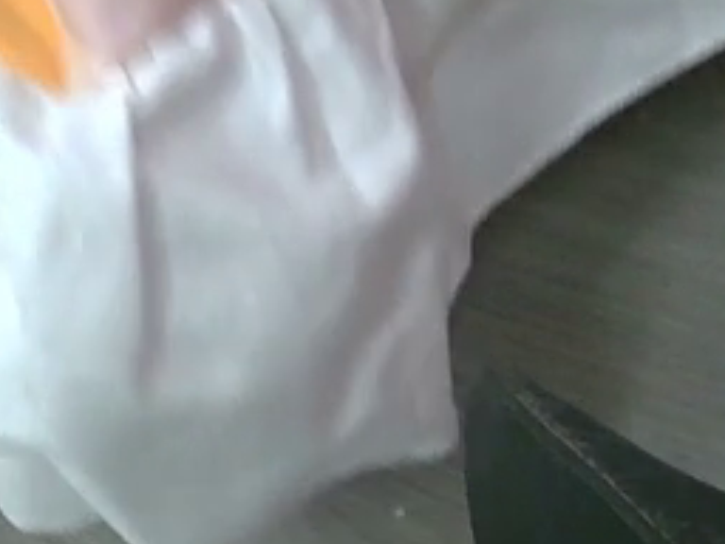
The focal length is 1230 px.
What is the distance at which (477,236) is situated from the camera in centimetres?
35.2

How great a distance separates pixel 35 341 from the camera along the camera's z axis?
177 mm

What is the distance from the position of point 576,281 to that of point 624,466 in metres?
0.232

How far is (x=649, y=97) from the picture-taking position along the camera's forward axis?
0.349 m

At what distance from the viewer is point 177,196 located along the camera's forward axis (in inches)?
6.94

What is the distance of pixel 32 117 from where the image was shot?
0.173 metres

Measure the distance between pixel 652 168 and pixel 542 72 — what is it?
10.3cm

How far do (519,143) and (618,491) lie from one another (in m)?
0.160

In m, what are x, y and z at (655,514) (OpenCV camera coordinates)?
(0.022, 0.019, 0.099)

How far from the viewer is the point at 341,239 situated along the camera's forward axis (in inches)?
7.45

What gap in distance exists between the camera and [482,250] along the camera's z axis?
0.351 metres

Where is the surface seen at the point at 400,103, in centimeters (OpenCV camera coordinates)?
(0.5, -2.6, 19.4)

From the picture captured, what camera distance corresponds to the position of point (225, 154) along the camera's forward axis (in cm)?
18.0

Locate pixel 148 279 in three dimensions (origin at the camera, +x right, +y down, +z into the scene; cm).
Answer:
(-3.1, 0.1, 17.5)

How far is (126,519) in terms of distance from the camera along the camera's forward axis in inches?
7.66
